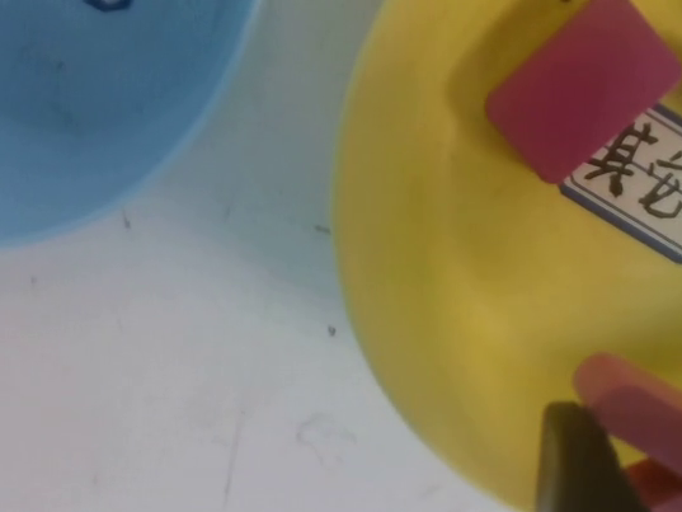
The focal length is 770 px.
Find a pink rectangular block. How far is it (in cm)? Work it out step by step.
Position in the image: (584, 88)
Opposite edges: (545, 43), (620, 131)
Span in pixels = √((620 - 545)² + (131 - 43)²) = 116 px
Physical span ≈ 2.2 cm
Distance from the camera = focal length × physical span / span in pixels = 770 × 2.2 / 116 = 14.6 cm
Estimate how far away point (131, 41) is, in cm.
16.5
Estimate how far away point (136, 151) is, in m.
0.150
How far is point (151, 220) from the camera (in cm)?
18.2
